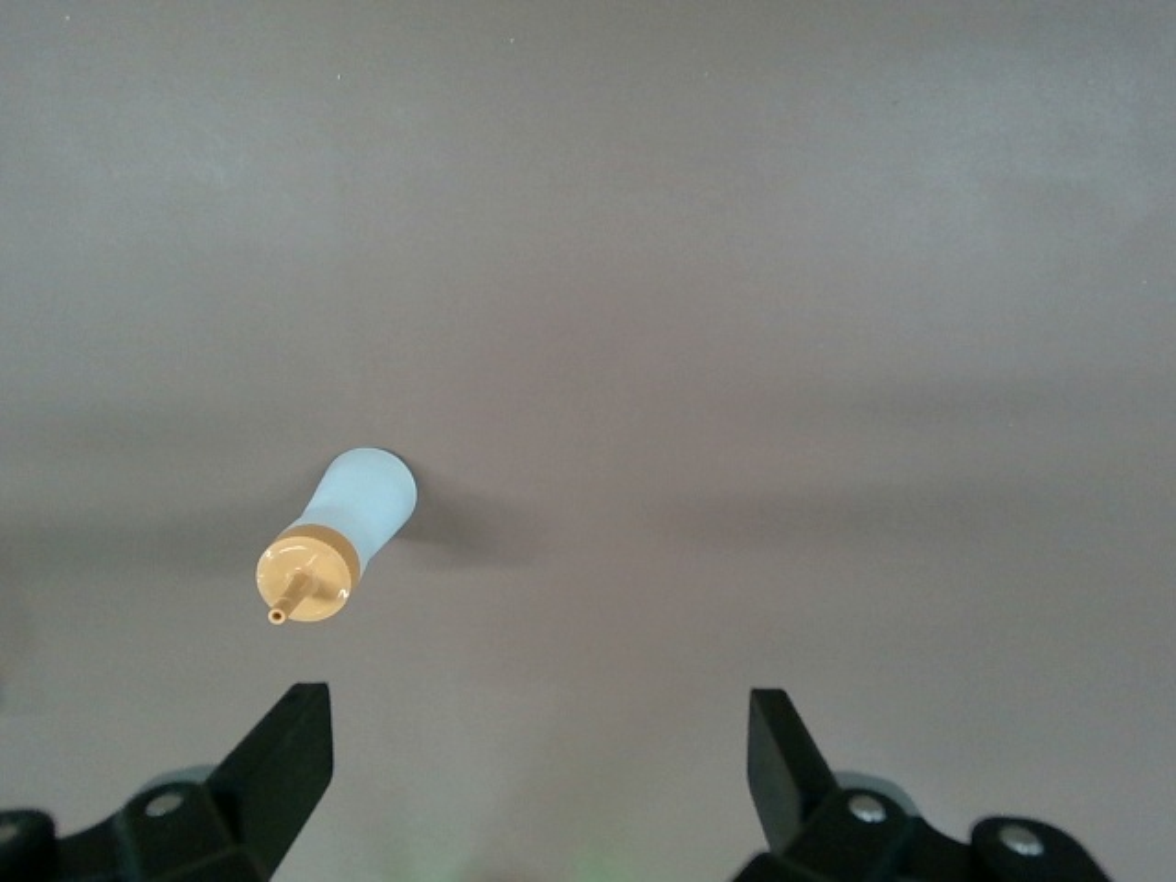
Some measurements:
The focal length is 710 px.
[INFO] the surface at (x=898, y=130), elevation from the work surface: 0 mm
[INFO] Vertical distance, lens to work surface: 520 mm
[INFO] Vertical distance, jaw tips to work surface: 377 mm
